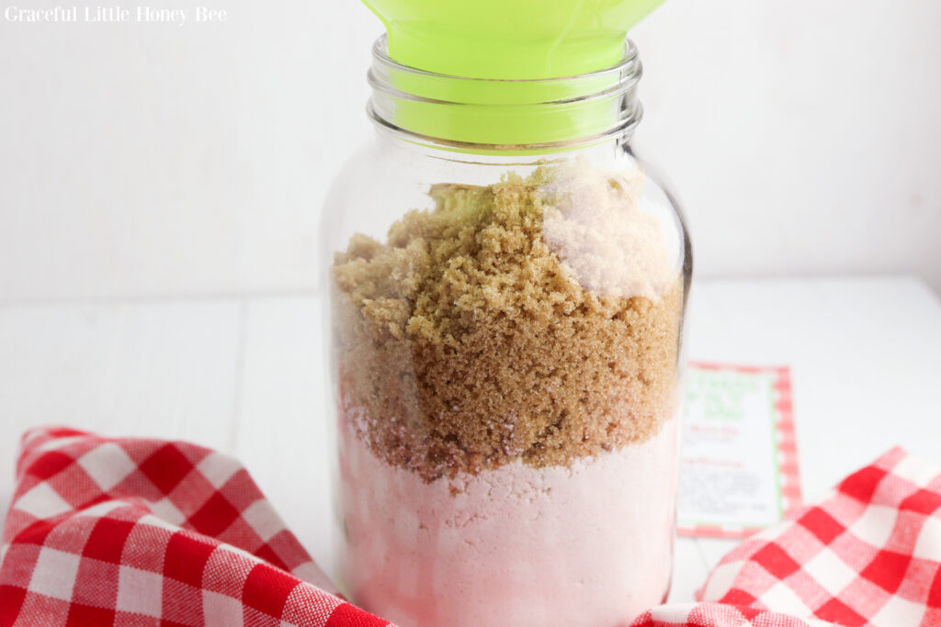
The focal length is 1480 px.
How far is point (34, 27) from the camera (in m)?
0.586
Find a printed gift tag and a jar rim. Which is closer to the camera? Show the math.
Printed gift tag: at (737, 452), depth ≈ 53.5 cm
Jar rim: at (504, 106), depth ≈ 37.5 cm
Compare the depths: 37.5 < 53.5
Answer: jar rim
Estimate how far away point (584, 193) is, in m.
0.388
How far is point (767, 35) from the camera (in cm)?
61.0
